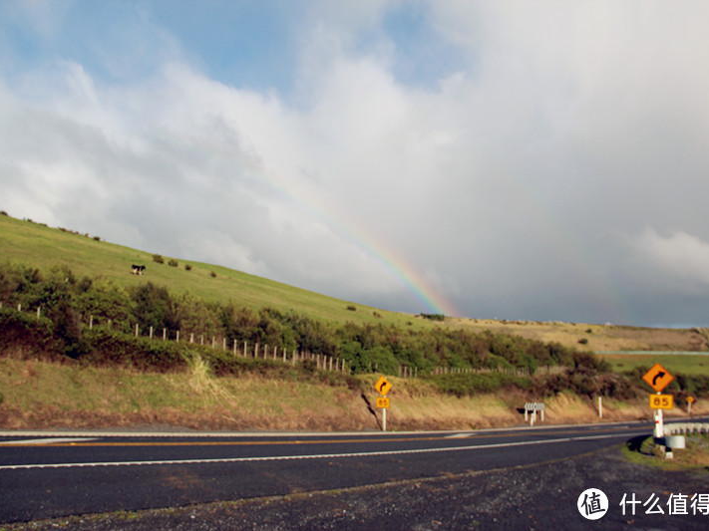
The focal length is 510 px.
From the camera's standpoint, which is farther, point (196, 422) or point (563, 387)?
point (563, 387)

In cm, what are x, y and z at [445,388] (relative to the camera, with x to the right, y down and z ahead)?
(718, 973, 4015)

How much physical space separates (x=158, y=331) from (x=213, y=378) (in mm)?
7606

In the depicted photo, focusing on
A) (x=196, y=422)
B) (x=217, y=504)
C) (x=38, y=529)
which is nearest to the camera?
(x=38, y=529)

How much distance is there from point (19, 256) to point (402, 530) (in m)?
49.2

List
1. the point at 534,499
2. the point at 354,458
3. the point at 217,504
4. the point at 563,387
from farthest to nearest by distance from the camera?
the point at 563,387 → the point at 354,458 → the point at 534,499 → the point at 217,504

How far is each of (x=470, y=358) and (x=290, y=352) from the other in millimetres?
25444

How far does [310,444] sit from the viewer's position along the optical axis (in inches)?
718

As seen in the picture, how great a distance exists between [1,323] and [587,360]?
7377 centimetres

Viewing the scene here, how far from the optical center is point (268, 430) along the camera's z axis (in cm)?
2441

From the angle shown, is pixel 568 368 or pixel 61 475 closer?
pixel 61 475

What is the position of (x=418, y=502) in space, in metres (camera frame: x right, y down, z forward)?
(1.16, 4.32, 9.21)

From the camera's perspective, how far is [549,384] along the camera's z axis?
52.8 meters

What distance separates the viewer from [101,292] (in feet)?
109

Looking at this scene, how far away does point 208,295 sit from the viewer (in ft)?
179

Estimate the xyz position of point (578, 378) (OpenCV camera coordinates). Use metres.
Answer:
(24.65, 12.41, 55.94)

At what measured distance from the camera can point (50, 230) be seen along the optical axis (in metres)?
70.5

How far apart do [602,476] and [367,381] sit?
920 inches

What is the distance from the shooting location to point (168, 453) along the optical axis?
13131 millimetres

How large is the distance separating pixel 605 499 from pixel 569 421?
42854 mm

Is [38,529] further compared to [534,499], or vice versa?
[534,499]

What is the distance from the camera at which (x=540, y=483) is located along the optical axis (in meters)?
11.9

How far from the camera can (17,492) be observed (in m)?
7.88
